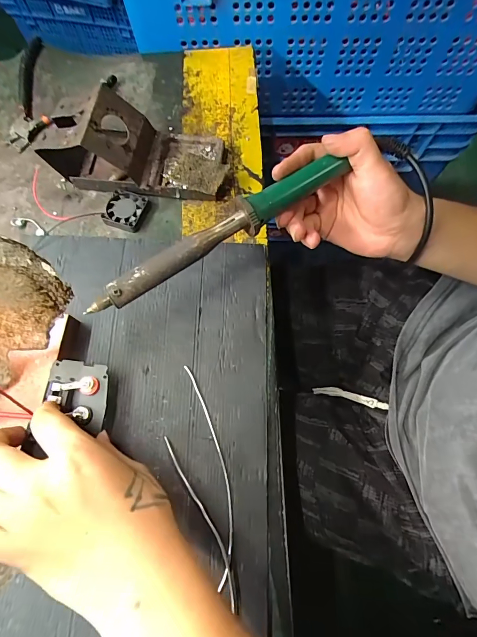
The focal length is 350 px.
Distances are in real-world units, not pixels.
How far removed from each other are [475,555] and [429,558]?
0.054 m

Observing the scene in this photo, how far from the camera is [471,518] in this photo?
11.84 inches

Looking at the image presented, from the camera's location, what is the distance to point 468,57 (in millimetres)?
502

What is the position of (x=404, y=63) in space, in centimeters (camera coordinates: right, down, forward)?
(24.1, -36.9, 51.4)

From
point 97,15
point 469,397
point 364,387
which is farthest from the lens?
point 97,15

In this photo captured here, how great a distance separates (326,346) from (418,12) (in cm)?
44.2

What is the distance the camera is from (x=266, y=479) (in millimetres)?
297

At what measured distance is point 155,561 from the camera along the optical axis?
0.632ft

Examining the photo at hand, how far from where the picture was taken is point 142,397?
12.64 inches

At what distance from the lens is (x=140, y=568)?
0.188 m

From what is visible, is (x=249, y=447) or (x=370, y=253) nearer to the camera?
(x=249, y=447)

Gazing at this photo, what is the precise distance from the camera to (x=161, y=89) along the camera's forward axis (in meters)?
0.440

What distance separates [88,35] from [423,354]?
155.3cm

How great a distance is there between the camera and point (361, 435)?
41.0 cm

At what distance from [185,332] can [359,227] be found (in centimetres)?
18.9

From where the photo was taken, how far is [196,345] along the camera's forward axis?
0.334 metres

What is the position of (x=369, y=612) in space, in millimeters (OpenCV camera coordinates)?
(227, 510, 614)

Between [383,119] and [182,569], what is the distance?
2.216 feet

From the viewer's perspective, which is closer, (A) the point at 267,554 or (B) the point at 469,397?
(A) the point at 267,554

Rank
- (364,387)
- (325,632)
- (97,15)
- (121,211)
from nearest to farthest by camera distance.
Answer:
(121,211), (364,387), (325,632), (97,15)

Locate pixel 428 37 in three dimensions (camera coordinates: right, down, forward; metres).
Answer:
(0.256, -0.379, 0.479)

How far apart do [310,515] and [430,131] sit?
63.1 centimetres

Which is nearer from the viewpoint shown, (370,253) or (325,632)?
(370,253)
